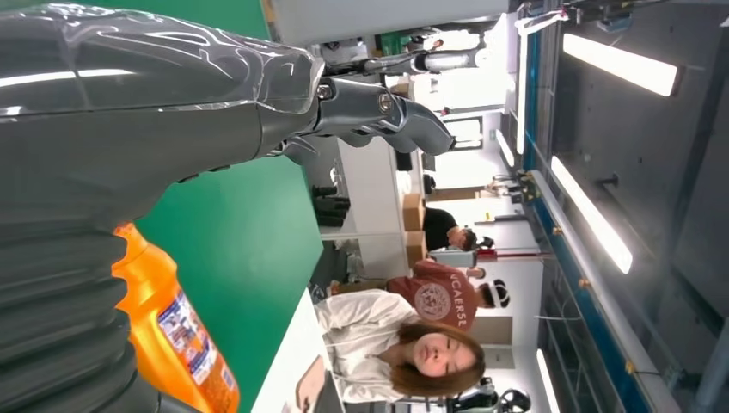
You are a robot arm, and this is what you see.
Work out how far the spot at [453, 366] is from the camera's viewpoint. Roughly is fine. 109 centimetres
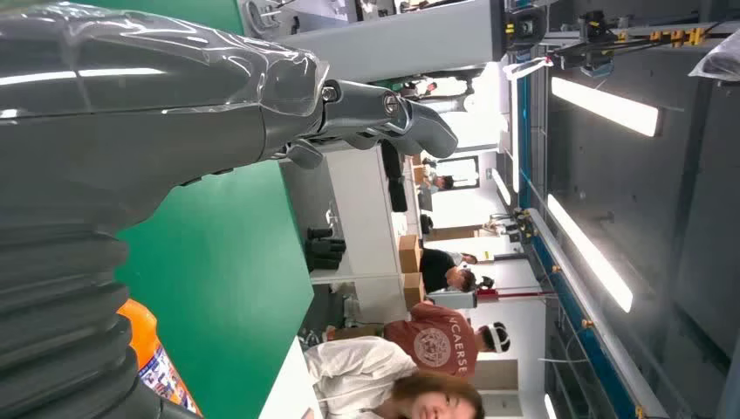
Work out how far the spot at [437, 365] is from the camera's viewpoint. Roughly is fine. 209 centimetres
